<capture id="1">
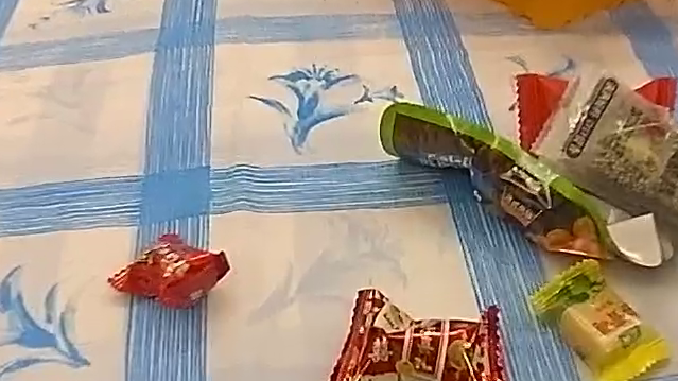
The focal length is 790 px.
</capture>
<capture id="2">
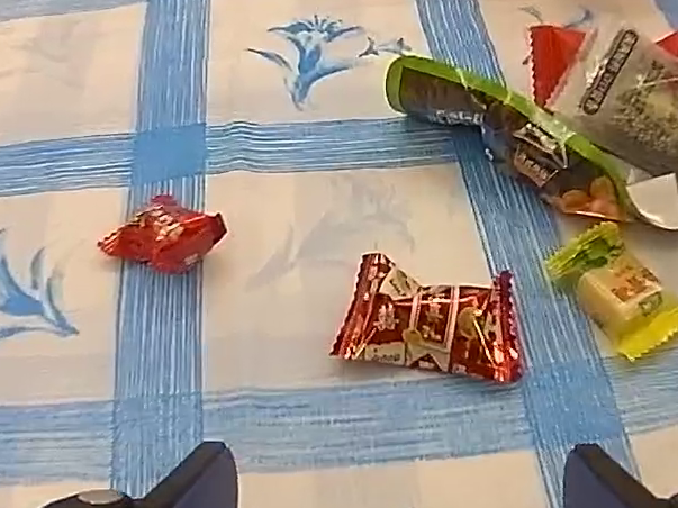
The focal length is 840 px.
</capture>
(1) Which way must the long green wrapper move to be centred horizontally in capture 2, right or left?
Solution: left
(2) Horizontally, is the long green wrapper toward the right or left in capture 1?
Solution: right
